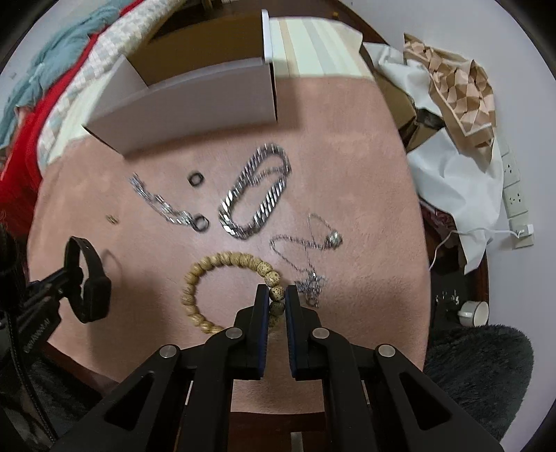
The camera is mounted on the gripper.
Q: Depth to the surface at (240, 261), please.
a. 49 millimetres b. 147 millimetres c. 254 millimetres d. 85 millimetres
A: b. 147 millimetres
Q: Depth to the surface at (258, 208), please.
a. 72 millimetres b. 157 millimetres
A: b. 157 millimetres
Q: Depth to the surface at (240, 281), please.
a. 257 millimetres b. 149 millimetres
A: b. 149 millimetres
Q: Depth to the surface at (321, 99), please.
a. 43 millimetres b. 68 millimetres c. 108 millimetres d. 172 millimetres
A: d. 172 millimetres
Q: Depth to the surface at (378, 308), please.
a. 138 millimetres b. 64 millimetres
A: a. 138 millimetres
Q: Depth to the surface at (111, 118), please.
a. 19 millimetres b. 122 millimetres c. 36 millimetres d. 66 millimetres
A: b. 122 millimetres
